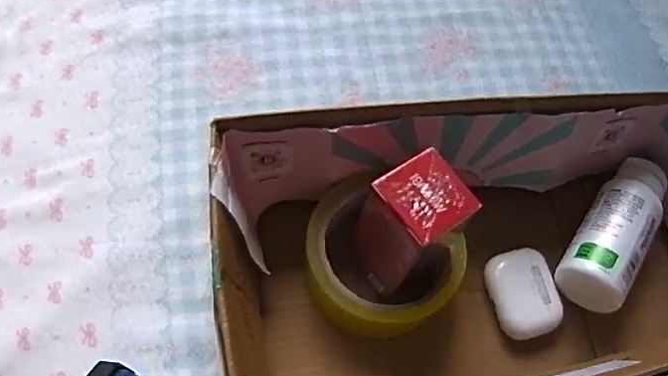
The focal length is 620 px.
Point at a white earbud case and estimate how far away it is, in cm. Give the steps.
Location: (521, 294)
Edge pixels: (510, 250), (538, 338)
Span in the image = sqrt((538 - 510)^2 + (338 - 250)^2) = 92 px
Real span: about 5.9 cm
Distance from the camera = focal length * real span / span in the image = 620 * 5.9 / 92 = 39.8 cm
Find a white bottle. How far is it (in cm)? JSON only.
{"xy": [611, 233], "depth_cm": 37.6}
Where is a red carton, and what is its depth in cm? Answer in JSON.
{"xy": [420, 209], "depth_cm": 30.3}
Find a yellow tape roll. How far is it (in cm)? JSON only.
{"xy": [379, 309], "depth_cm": 34.0}
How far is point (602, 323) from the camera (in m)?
0.398
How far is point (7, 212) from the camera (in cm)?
36.9
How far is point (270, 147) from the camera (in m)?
0.339
